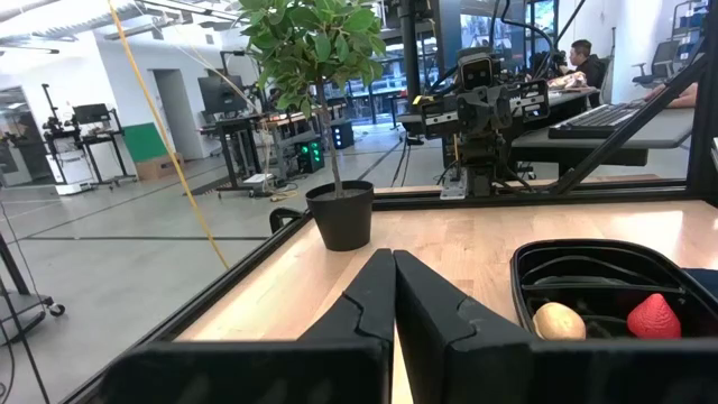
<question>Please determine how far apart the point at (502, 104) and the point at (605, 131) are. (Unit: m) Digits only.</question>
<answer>0.47</answer>
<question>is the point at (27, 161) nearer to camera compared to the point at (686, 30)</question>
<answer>No.</answer>
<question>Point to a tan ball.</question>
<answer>(558, 323)</answer>
